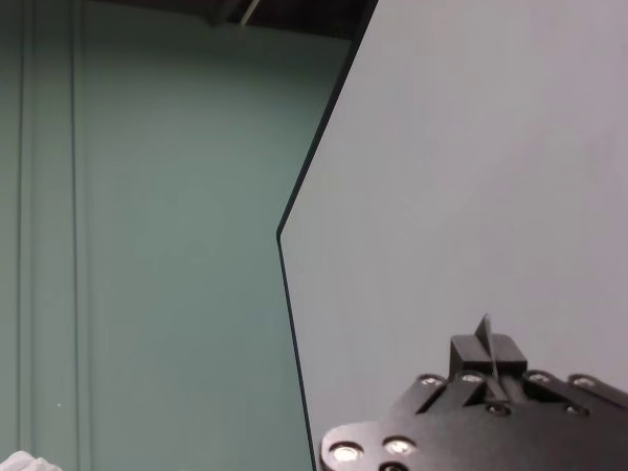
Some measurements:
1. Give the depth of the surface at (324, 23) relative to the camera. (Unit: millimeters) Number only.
2161
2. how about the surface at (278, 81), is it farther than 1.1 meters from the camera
yes
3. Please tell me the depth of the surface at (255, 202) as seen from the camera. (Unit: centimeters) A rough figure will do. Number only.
180
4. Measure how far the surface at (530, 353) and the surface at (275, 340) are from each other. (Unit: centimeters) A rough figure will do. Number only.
132
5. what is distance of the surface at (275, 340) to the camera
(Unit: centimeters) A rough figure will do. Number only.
165
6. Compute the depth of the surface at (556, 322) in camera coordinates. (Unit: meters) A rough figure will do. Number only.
0.34
